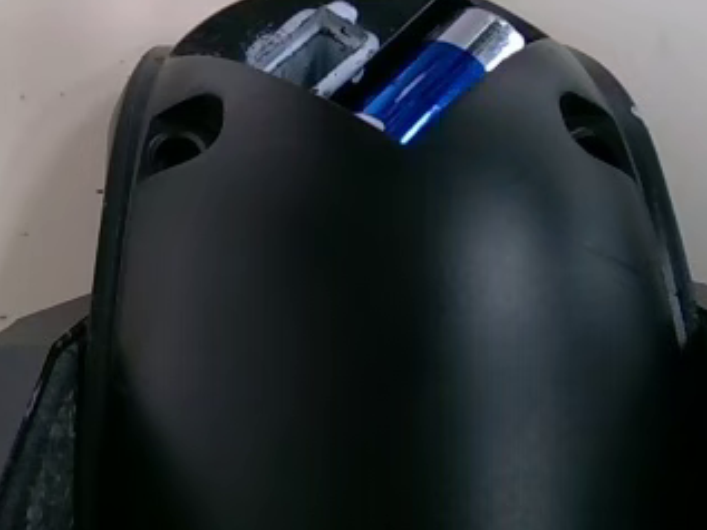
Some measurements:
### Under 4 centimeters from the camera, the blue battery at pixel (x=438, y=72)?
No.

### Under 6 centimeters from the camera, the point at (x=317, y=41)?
No.

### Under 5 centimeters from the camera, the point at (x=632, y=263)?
No.

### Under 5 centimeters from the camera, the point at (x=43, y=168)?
No.

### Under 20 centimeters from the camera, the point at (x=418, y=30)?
Yes.

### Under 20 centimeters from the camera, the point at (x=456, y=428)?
Yes.

